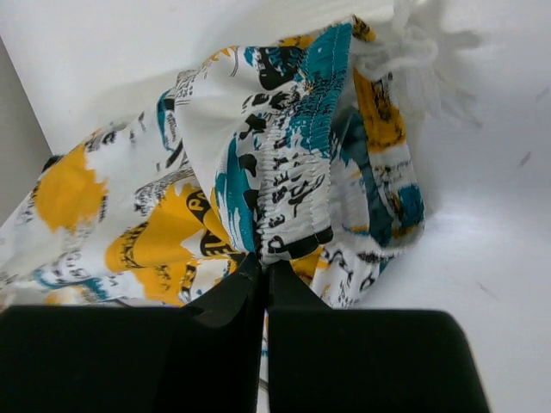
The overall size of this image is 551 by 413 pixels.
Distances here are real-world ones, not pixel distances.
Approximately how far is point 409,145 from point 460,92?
0.146 ft

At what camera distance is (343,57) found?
0.153m

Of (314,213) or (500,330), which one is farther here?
(500,330)

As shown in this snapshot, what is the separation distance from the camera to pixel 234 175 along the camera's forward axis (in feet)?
0.462

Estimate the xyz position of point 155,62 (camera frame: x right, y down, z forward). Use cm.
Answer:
(-13.4, -14.9, 35.2)

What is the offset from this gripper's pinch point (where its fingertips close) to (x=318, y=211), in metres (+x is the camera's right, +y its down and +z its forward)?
(0.020, -0.016, -0.019)

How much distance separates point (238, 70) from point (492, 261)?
0.674 ft

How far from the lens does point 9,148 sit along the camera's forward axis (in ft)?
2.138

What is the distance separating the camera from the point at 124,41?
370mm

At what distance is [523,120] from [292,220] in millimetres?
149

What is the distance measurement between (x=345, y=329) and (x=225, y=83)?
18.5cm

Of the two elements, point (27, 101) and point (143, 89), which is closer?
point (143, 89)

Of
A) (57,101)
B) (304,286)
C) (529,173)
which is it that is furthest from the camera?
(57,101)

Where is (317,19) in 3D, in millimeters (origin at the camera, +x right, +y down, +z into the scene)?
(23, -127, 230)

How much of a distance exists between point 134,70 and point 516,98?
36.7 cm

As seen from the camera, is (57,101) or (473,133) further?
(57,101)

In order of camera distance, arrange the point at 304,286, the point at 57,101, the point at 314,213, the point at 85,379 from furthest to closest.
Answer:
the point at 57,101, the point at 314,213, the point at 304,286, the point at 85,379

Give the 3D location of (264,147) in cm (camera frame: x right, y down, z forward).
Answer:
(-0.8, -2.4, 14.2)

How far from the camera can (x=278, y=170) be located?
0.448 ft

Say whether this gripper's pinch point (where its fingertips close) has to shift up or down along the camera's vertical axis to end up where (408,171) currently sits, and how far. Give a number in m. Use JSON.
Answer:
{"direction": "up", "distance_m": 0.040}

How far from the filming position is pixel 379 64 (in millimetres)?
208

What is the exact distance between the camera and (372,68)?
20.7cm

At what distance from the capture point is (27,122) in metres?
0.669

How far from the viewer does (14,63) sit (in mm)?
582

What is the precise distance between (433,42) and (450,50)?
0.036 ft

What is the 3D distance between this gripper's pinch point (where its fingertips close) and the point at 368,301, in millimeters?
190

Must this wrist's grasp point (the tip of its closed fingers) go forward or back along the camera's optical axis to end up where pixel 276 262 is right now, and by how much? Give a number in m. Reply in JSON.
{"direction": "back", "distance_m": 0.033}
